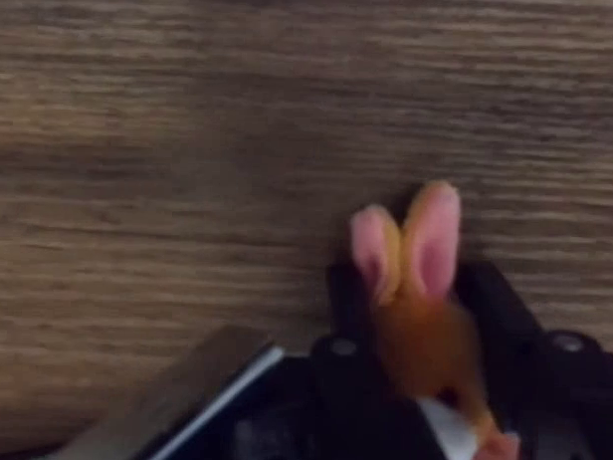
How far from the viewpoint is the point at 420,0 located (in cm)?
15.6

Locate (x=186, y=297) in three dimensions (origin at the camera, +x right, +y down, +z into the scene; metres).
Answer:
(-0.029, 0.016, 0.173)

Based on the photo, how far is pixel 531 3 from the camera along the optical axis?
0.158 metres

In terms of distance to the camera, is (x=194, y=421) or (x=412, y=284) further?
(x=412, y=284)

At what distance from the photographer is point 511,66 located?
16.1 centimetres

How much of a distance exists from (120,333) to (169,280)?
0.060ft

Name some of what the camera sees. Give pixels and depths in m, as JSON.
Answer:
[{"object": "table", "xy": [10, 176], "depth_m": 0.163}, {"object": "stuffed animal", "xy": [428, 342], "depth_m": 0.133}]

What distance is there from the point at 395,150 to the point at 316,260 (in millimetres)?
31

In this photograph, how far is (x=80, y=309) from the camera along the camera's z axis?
17.3 centimetres

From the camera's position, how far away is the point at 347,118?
0.163m

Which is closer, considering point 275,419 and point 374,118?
point 275,419

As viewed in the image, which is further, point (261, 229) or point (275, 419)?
point (261, 229)

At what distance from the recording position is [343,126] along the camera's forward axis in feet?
0.536

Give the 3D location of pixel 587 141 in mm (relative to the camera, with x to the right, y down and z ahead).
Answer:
(64, -20, 167)

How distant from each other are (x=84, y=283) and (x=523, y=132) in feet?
0.352

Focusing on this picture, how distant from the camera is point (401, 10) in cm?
15.7

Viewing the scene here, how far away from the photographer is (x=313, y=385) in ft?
0.382
